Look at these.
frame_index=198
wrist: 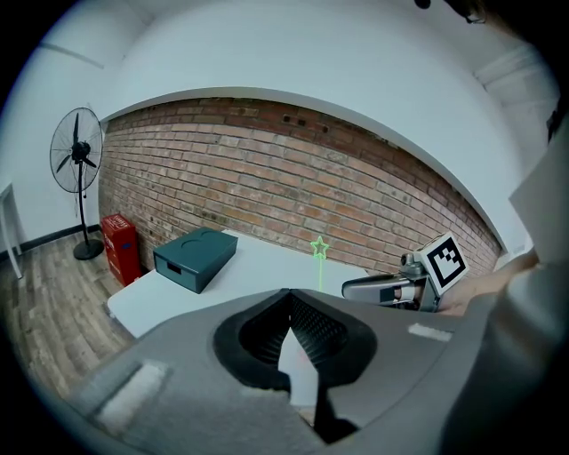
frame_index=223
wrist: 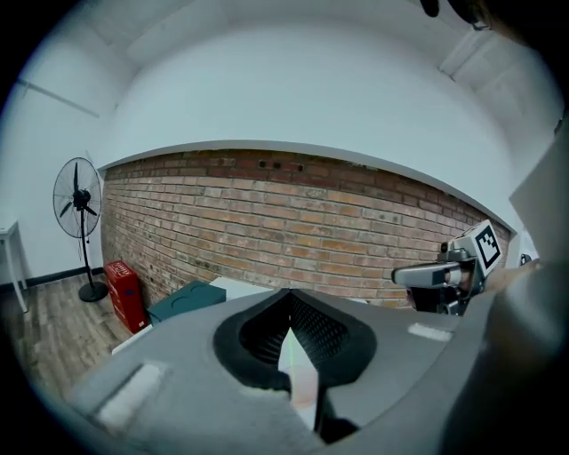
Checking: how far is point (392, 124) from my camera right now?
43.8cm

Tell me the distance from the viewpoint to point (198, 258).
69.3cm

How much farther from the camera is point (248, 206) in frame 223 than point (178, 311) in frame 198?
44.7cm

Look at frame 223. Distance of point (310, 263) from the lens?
63.2cm

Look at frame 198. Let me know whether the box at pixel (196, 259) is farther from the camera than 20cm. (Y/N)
Y

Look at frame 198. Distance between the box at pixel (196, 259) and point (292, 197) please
47.9cm

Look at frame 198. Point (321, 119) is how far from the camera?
53.7cm

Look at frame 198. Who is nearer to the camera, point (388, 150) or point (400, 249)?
point (388, 150)

